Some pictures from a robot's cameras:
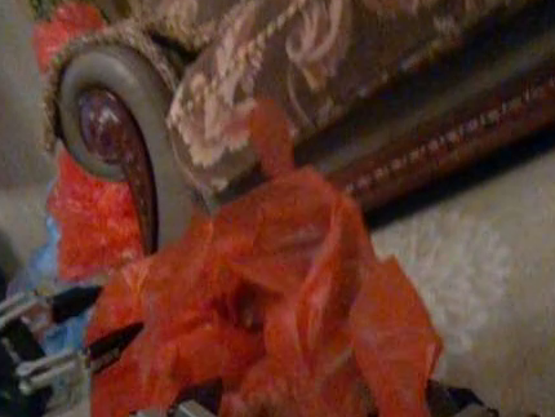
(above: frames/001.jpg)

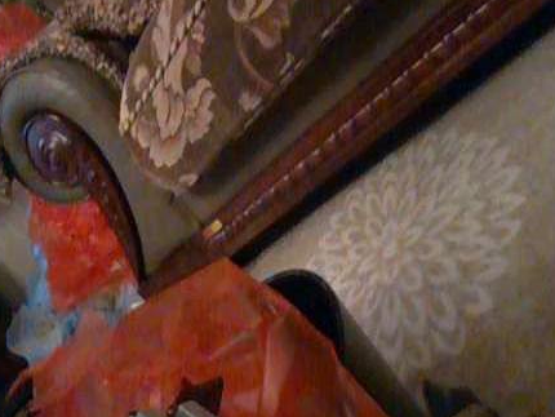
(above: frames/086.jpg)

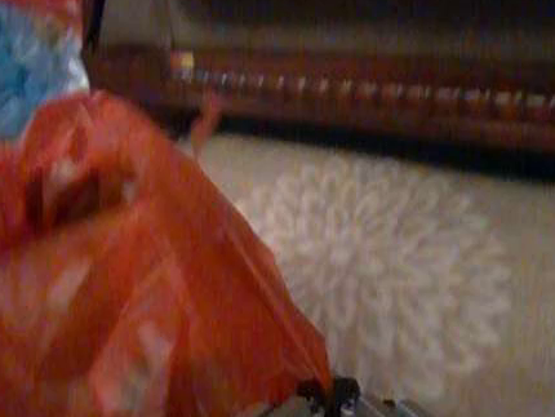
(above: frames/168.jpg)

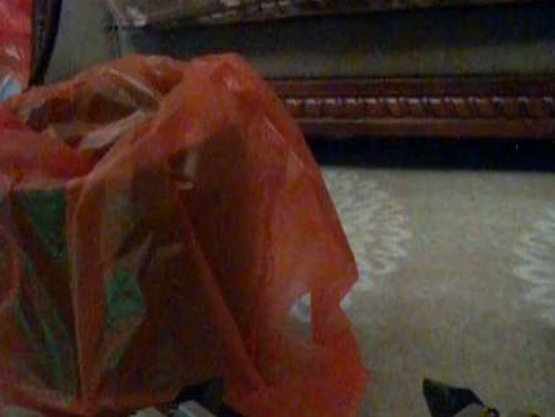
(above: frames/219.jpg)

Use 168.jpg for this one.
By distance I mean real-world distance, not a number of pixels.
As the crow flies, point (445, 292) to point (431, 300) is 0.021 m.
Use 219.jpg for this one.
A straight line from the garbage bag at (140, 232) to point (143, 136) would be 0.041 m long.
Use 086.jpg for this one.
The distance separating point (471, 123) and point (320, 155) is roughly 0.288 m.
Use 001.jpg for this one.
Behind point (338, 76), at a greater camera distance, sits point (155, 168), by 0.271 m.
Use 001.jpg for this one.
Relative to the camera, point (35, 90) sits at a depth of 2.325 m.
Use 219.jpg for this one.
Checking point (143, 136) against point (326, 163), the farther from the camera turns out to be point (326, 163).
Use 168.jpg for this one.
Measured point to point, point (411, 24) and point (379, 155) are 0.218 m apart.
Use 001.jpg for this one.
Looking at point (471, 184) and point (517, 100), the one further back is point (471, 184).
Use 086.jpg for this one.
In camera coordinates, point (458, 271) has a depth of 0.599 m.
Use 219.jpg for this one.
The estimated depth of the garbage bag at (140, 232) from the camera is 0.235 m.
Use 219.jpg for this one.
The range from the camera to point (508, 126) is 0.750 m.
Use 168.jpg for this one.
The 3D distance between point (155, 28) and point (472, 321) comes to 0.676 m.
